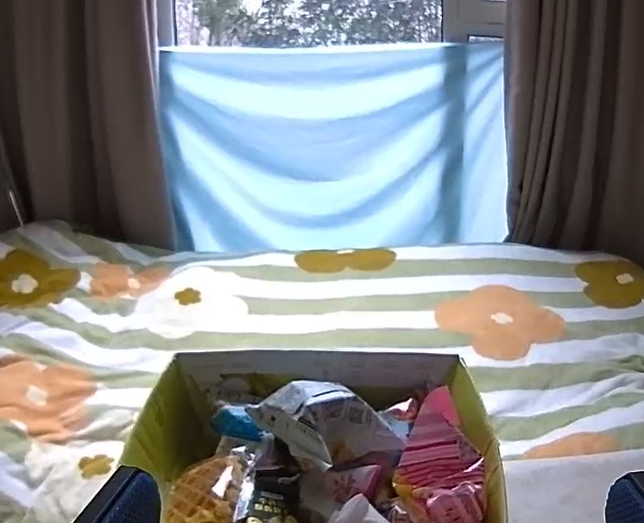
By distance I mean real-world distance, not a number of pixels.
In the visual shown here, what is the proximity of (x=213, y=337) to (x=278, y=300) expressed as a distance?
21.4 centimetres

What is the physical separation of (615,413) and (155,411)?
0.838 metres

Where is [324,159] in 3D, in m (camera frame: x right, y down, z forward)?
(0.003, -0.342, 1.758)

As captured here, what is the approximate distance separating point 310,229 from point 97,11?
1048 millimetres

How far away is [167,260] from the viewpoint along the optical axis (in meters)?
1.691

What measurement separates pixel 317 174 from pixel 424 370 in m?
1.270

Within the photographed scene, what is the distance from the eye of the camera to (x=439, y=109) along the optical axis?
67.22 inches

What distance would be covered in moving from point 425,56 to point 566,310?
0.940 metres

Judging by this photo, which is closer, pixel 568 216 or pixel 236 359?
pixel 236 359

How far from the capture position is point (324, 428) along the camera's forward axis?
472mm

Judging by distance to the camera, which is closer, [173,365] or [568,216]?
[173,365]

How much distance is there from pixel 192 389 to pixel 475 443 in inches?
13.15

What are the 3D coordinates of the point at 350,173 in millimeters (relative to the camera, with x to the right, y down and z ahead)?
(93, -298, 1773)

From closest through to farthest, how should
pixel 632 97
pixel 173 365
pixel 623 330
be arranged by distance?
1. pixel 173 365
2. pixel 623 330
3. pixel 632 97

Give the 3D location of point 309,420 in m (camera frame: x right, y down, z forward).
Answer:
(-0.013, 0.142, 0.464)

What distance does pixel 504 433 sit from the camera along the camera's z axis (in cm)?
89.1

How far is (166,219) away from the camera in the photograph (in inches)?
68.48

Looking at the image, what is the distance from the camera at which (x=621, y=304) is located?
1.257 metres

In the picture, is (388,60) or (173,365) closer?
(173,365)

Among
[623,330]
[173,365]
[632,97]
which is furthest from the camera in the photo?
[632,97]

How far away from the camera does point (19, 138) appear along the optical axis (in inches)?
64.43

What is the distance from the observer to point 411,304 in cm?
134.4

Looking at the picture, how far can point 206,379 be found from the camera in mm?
608
